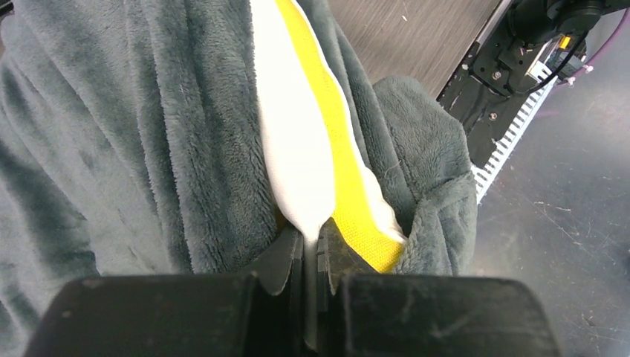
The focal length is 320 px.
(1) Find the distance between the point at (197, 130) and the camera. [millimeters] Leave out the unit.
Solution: 127
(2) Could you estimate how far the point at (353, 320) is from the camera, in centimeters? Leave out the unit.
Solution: 3.2
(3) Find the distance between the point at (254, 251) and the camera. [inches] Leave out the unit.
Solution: 4.9
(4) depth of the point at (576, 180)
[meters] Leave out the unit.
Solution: 0.462
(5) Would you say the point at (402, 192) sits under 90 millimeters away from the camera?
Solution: no
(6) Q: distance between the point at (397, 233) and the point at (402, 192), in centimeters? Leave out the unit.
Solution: 3.4
